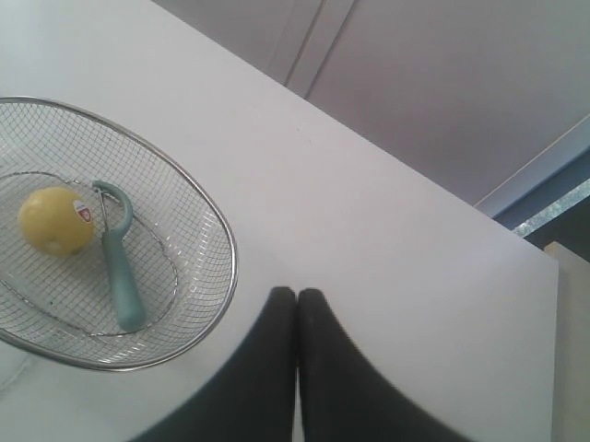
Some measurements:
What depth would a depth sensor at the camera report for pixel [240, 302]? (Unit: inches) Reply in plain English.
Looks like 19.1 in.

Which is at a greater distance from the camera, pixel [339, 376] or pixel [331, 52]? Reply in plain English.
Looks like pixel [331, 52].

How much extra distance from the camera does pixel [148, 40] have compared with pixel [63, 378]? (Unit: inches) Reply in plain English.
It's 11.1 in deeper.

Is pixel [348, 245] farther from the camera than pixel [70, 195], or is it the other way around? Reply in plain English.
Probably pixel [348, 245].

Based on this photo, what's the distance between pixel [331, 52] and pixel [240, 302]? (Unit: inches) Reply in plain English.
It's about 31.2 in.

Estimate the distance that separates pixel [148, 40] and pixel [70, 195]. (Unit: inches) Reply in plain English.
13.4 in

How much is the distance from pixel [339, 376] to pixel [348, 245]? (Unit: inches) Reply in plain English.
Approximately 19.9 in.

